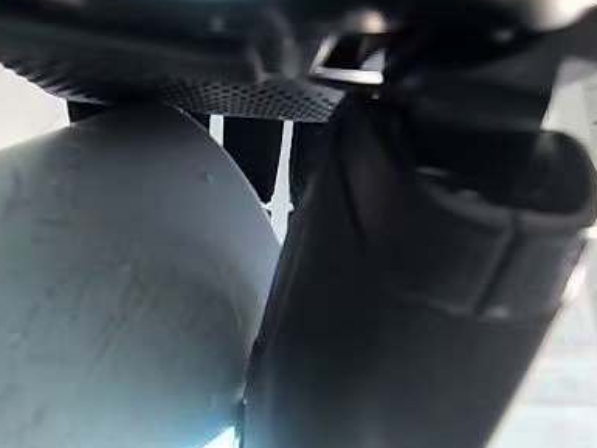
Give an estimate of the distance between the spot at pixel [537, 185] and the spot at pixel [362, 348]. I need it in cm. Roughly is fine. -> Around 3 centimeters, point to point.
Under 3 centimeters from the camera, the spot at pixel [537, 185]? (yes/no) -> No.
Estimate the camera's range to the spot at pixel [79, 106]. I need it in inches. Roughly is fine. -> Around 4 inches.
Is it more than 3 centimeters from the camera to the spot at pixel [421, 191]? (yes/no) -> Yes.
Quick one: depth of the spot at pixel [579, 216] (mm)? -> 54 millimeters, roughly.
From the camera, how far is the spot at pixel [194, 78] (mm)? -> Approximately 67 millimeters.
